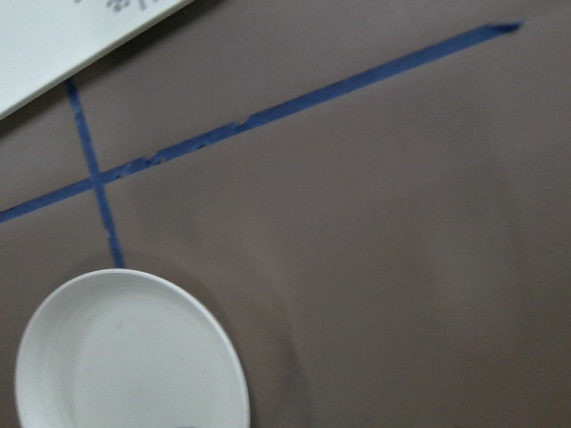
How far away does the spot at <333, 235> sit from the point where this was shot? Measure in mm.
Roughly 290 mm.
Nearer to camera: the spot at <456, 102>, or the spot at <176, 195>?
The closer one is the spot at <456, 102>.
What distance is the spot at <193, 260> from the camera at? Measure in mm.
Looks like 318 mm.
What's the depth to the spot at <434, 83>? Measure in mm.
Maybe 269 mm.
Guess how far the spot at <252, 69> is from the lens. Measure in mm.
I'd say 299 mm.
How far away does the spot at <315, 369> sit from the point where this was shot? Measure in mm.
I'd estimate 297 mm.
